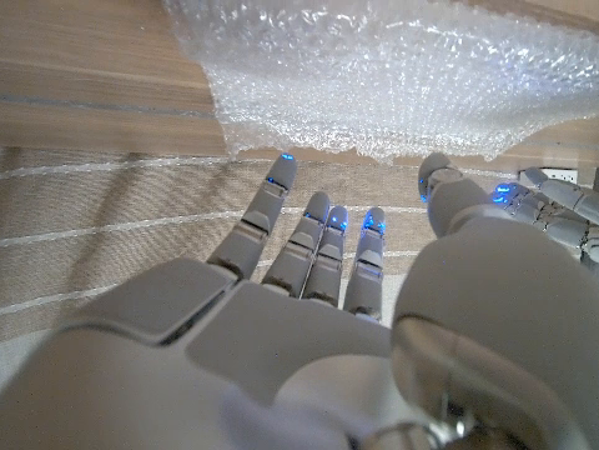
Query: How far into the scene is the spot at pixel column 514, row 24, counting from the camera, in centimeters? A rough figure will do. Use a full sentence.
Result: The distance from the camera to the spot at pixel column 514, row 24 is 15 cm.
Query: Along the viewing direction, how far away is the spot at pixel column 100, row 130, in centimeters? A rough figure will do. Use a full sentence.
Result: The estimated depth of the spot at pixel column 100, row 130 from the camera is 44 cm.
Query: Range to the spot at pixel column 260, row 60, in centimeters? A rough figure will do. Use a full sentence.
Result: The camera is separated from the spot at pixel column 260, row 60 by 21 cm.
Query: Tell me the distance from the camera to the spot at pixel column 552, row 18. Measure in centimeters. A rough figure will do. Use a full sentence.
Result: The camera's distance to the spot at pixel column 552, row 18 comes out to 15 cm.
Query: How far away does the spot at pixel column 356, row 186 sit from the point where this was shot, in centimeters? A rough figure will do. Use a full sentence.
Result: The photo places the spot at pixel column 356, row 186 at a depth of 67 cm.
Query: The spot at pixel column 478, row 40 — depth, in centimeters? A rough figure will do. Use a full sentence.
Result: The scene depth at the spot at pixel column 478, row 40 is 17 cm.
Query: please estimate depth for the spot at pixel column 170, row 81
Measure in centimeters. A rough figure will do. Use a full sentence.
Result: The camera sees the spot at pixel column 170, row 81 at a depth of 27 cm.
